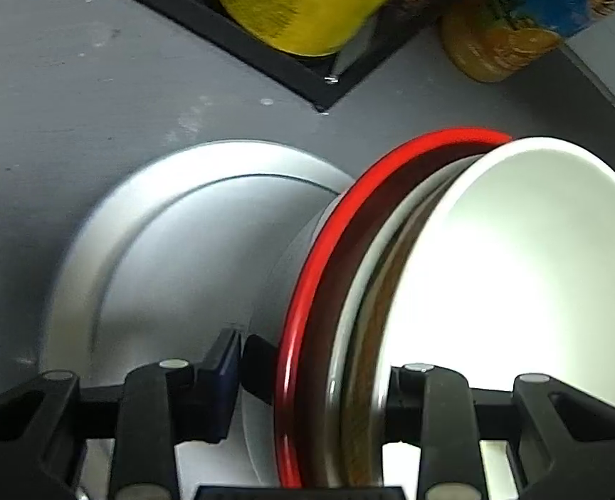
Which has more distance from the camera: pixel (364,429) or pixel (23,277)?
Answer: pixel (23,277)
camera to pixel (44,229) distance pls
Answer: 22.3 cm
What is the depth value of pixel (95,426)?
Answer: 9.7 cm
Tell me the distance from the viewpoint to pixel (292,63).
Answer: 29.0 cm
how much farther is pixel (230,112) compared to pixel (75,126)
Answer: 4.9 cm
